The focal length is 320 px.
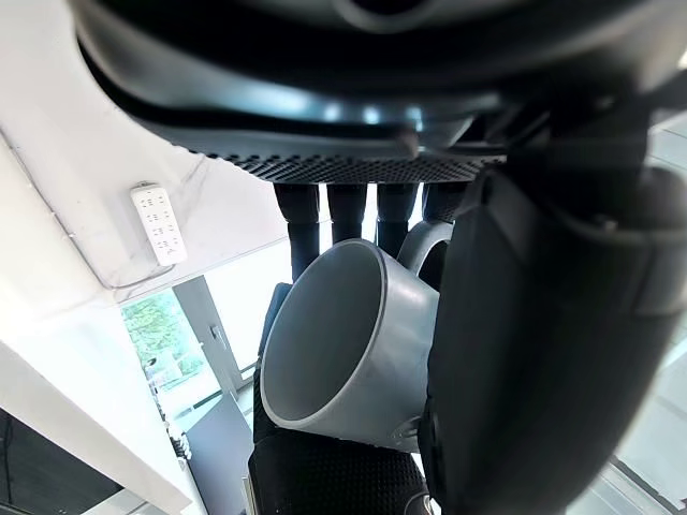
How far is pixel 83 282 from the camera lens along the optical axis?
0.652 metres

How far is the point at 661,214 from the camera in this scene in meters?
0.039

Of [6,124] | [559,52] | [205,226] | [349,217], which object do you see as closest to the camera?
[559,52]

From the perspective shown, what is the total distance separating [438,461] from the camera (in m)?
0.063

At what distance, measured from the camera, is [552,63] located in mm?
40

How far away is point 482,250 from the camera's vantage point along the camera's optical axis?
0.159 feet

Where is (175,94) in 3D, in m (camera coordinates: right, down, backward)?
(-0.027, -0.026, -0.048)

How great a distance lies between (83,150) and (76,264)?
0.233 metres

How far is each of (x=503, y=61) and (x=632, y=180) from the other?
2.2 centimetres

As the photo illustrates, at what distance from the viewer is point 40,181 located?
627 mm

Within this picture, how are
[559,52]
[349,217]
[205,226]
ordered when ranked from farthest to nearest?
[205,226] → [349,217] → [559,52]

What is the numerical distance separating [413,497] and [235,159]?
0.394 ft

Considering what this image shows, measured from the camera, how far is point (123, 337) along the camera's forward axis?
2.511 feet

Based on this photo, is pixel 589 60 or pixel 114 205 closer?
pixel 589 60

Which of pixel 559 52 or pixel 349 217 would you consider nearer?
pixel 559 52

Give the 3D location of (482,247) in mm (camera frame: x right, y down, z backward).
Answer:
(18, -4, -49)

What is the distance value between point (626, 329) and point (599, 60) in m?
0.033

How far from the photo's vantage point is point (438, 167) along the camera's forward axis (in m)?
0.072

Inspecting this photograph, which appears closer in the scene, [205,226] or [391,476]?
[391,476]

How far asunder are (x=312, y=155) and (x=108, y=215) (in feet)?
2.908

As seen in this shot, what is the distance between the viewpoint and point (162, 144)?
726 mm

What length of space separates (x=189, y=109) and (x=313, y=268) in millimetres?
74

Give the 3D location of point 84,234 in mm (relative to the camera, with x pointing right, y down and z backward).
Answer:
(-624, -81, -728)
